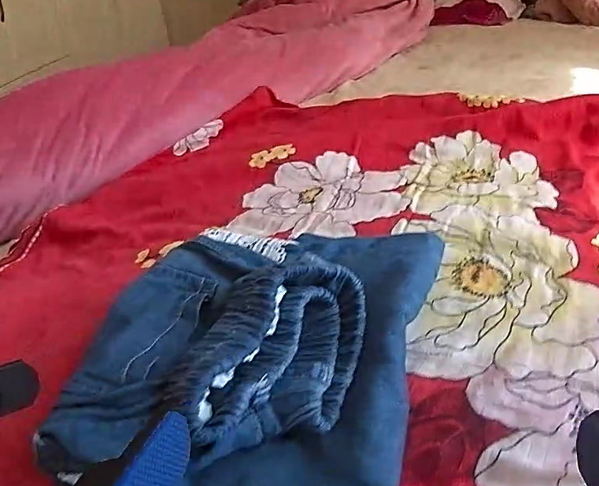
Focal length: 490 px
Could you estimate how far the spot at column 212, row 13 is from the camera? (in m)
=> 2.659 metres
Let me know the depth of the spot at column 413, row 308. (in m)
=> 0.251 metres
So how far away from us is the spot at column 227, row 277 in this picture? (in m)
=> 0.287 metres
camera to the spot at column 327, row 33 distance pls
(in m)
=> 0.982 metres
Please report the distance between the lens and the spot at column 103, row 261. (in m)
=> 0.465 metres
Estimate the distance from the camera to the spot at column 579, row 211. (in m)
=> 0.348 metres
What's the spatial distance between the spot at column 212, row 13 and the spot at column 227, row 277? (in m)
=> 2.802 metres
